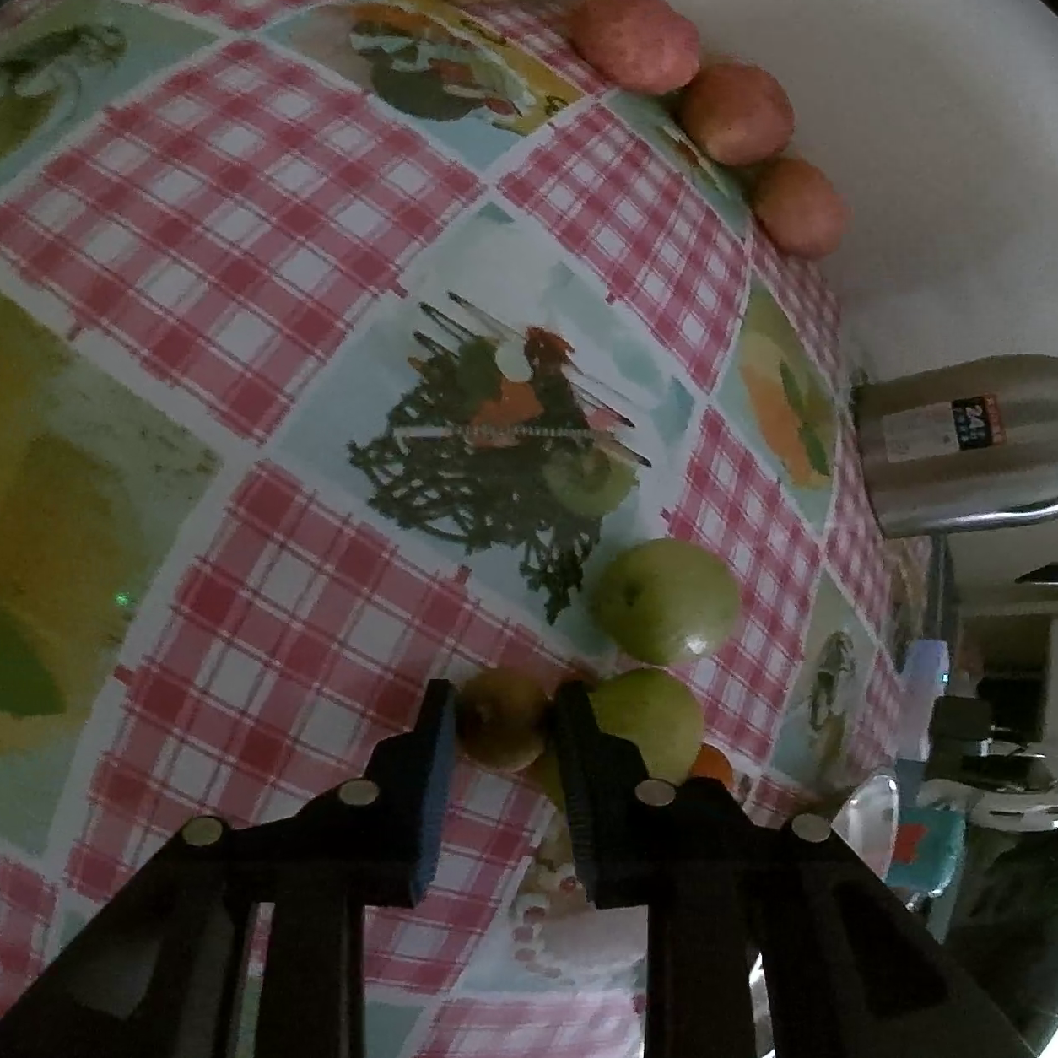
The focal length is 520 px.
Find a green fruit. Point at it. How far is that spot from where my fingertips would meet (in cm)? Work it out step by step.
Where the fingertips would meet: pixel (497, 692), depth: about 13.1 cm
Green fruit: pixel (666, 597), depth: about 13.6 cm
Forward = object depth - fingertip depth = 13.6 - 13.1 = 0.5 cm
Right of the fingertips: about 4.6 cm
Down from the fingertips: about -2.4 cm
Total distance = sqrt(forward^2 + right^2 + down^2) = sqrt(0.5^2 + 4.6^2 + (-2.4)^2) = 5.2 cm
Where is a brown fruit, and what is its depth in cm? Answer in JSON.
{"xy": [801, 213], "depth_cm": 23.6}
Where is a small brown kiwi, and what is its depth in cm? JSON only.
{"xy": [501, 708], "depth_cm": 12.1}
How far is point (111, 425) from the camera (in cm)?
9.4
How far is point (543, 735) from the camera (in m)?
0.124
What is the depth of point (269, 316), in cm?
11.5
